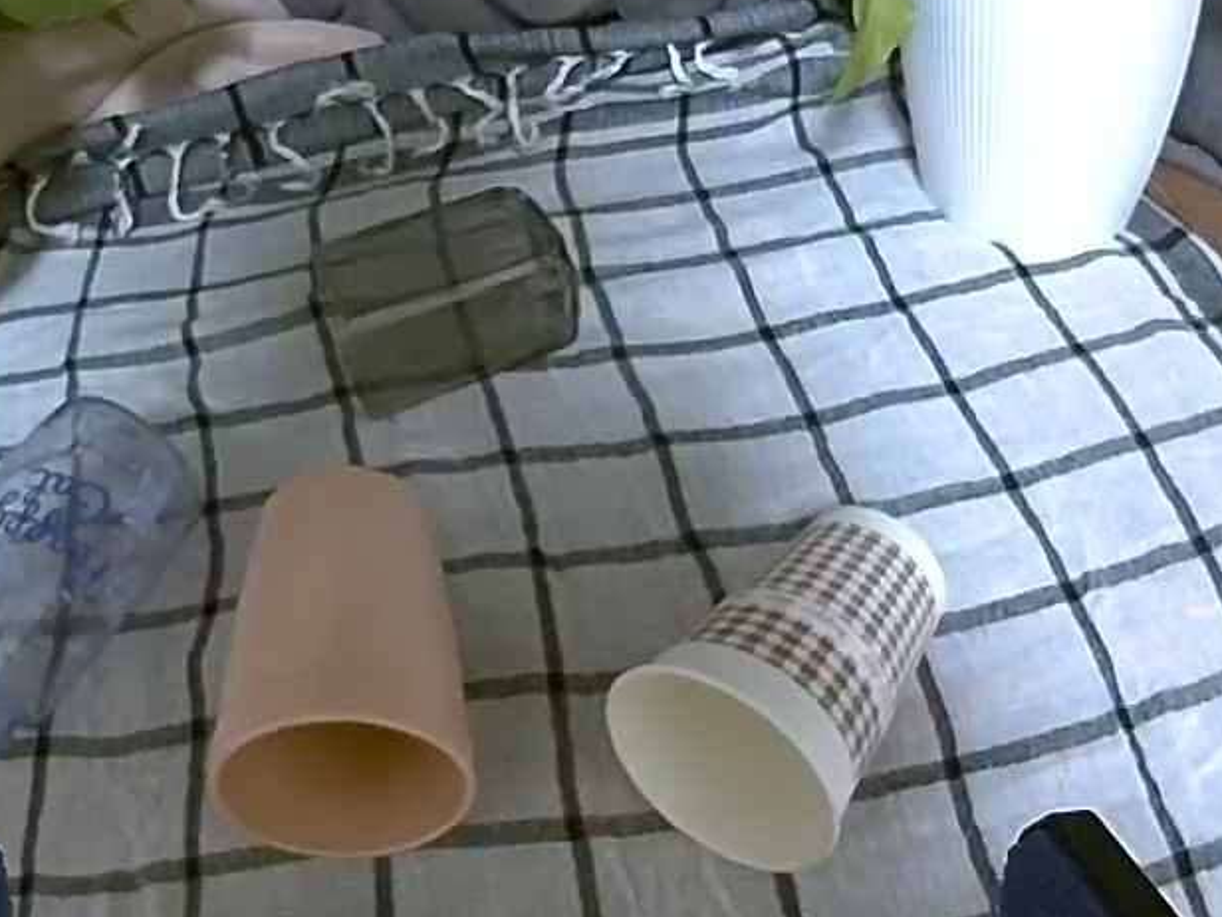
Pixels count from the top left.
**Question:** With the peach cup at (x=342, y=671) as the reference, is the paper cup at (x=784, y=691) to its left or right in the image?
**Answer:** Right

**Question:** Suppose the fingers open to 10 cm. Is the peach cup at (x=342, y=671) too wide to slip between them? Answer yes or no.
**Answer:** No

